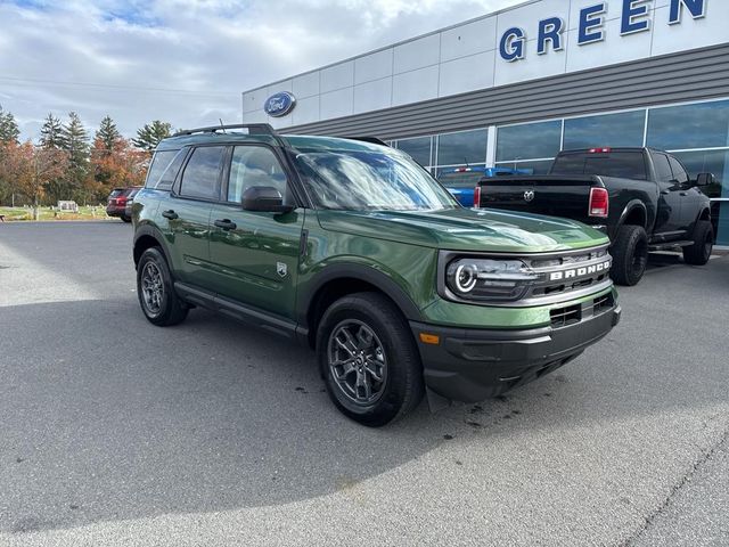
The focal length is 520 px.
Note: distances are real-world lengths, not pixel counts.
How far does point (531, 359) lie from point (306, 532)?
1387 mm

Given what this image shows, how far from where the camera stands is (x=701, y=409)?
3541mm

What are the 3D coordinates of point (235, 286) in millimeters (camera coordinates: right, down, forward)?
(-1027, 104, 4148)

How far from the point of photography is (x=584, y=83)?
45.6ft

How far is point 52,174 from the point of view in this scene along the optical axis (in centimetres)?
4603

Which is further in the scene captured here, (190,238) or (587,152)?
(587,152)

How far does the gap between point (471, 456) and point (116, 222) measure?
81.1ft

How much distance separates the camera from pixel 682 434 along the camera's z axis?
318 centimetres

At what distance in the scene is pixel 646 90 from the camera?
12781 mm

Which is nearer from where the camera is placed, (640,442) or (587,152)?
(640,442)

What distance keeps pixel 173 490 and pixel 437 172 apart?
649 inches

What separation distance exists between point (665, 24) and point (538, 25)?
3.40 metres

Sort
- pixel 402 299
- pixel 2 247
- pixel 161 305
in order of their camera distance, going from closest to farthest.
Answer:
pixel 402 299
pixel 161 305
pixel 2 247

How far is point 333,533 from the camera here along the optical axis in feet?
7.41

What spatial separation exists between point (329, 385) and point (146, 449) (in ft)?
3.76

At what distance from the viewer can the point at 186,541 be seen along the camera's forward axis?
2193 mm

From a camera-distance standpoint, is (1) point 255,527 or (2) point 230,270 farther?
(2) point 230,270

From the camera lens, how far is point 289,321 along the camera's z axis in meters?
3.68

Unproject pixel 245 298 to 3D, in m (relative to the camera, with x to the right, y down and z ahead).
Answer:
(-0.93, 0.19, 4.07)

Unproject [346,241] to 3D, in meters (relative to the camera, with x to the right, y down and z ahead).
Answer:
(-0.11, -0.20, 3.23)

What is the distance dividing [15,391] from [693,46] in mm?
14336

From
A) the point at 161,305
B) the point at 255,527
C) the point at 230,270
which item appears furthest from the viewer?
the point at 161,305

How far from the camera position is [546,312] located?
282 centimetres
